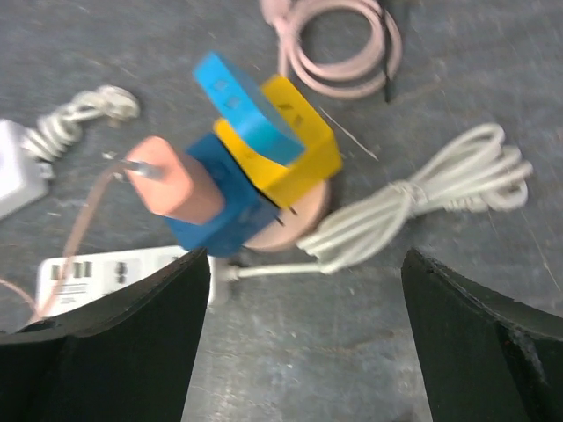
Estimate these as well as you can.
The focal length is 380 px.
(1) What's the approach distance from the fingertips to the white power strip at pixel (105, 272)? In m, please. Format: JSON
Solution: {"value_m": 0.076}
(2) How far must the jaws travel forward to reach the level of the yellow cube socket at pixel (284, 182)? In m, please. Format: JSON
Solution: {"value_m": 0.089}
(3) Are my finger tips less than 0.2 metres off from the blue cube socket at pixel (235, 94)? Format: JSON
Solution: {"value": true}
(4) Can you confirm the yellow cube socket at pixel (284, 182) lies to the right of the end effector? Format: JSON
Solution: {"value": false}
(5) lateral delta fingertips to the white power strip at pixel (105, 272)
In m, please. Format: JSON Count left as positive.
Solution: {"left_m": 0.165}
